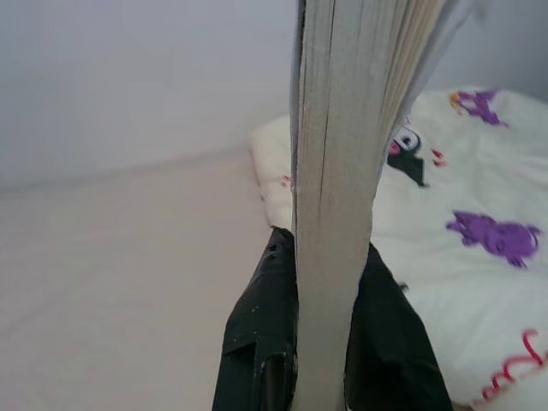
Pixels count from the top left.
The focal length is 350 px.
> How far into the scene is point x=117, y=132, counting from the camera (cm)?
78.1
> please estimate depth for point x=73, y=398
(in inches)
16.2
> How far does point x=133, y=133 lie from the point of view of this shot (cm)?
78.6
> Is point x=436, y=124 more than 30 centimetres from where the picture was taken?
Yes.
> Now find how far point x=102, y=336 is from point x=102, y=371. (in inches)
2.0
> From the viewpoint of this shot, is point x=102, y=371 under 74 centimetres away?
Yes.
